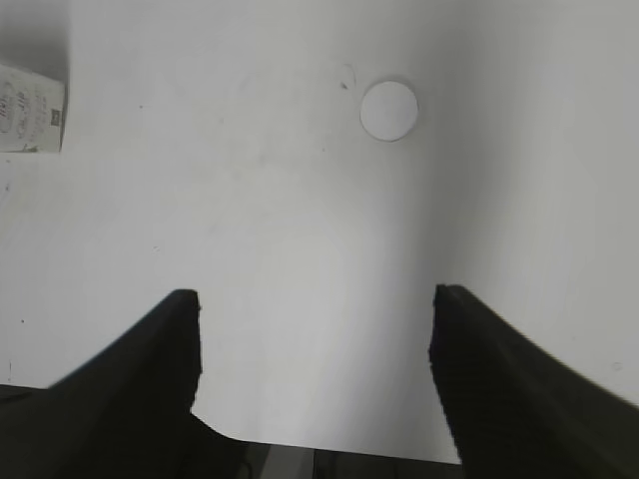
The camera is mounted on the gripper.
If I'm looking through this camera, how far away is pixel (451, 371)?
=> 10.7 cm
Distance, pixel (189, 389) to pixel (132, 342)?
=> 2.6 cm
Length of the straight line joining pixel (87, 221) and pixel (24, 55)?
=> 13.1 cm
i need the depth for pixel (24, 55)
=> 36.9 cm
For this image, determine the depth of pixel (305, 50).
=> 34.5 cm
Verify: pixel (87, 221) has smaller depth from the camera than pixel (189, 389).
=> Nope
Need depth of pixel (132, 342) from the camera.
=> 9.1 cm
Measure pixel (305, 50) to pixel (171, 137), straight line.
=> 11.7 cm
